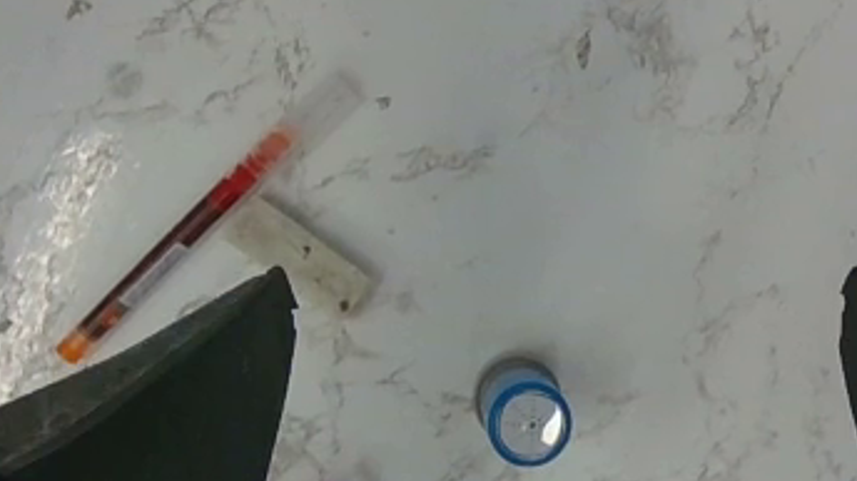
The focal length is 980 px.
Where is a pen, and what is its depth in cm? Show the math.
Position in the image: (312, 120)
Endpoints: (57, 351), (349, 83)
Span in pixels = √((349 − 57)² + (351 − 83)²) = 396 px
Physical span ≈ 14.3 cm
Distance from the camera = focal length × physical span ÷ span in pixels = 980 × 14.3 ÷ 396 = 35.4 cm
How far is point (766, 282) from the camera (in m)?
0.393
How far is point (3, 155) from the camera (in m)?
0.357
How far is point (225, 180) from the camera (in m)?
0.364
